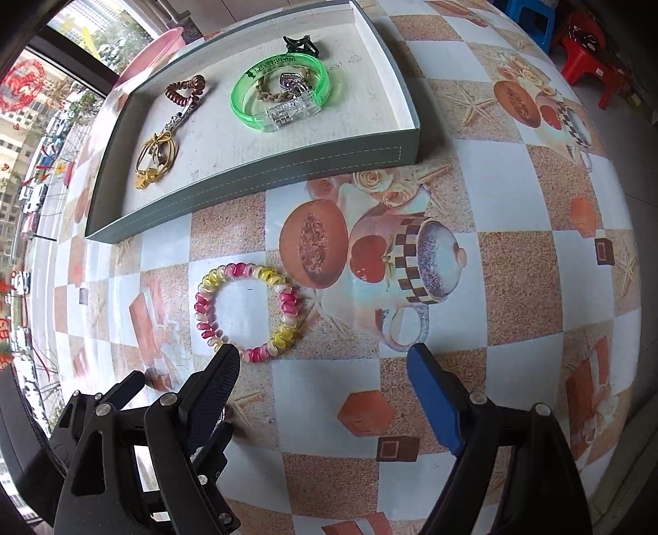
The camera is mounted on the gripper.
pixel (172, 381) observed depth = 0.16 metres
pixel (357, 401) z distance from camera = 0.13 metres
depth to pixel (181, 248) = 0.17 metres
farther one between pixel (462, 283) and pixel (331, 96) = pixel (331, 96)
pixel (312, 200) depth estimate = 0.15 metres
